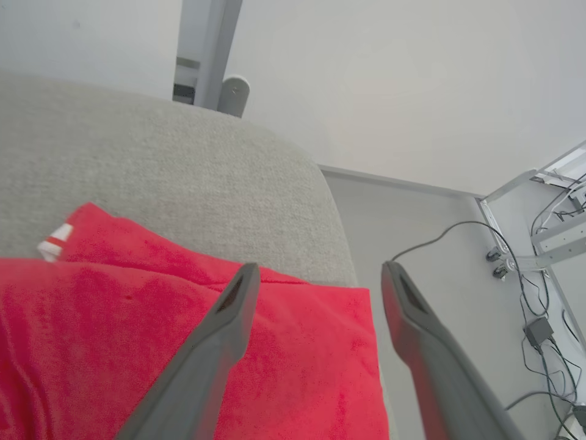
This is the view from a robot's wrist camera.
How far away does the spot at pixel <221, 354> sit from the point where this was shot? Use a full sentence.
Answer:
The spot at pixel <221, 354> has a depth from the camera of 3.0 in.
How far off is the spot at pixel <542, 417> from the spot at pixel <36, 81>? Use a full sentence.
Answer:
The vector from the spot at pixel <36, 81> to the spot at pixel <542, 417> has a length of 54.8 in.
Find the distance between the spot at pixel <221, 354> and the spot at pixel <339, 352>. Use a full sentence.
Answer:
The actual distance between the spot at pixel <221, 354> and the spot at pixel <339, 352> is close to 5.9 in.
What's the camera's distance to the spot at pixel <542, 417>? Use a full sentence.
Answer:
Along the camera's viewing axis, the spot at pixel <542, 417> is 34.6 in out.
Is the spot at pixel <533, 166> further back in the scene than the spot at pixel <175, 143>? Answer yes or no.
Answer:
Yes.
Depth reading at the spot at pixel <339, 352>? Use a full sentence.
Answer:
The camera is separated from the spot at pixel <339, 352> by 8.1 in.
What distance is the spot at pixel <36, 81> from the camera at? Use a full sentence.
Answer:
From the viewpoint of this photo, the spot at pixel <36, 81> is 9.9 in away.
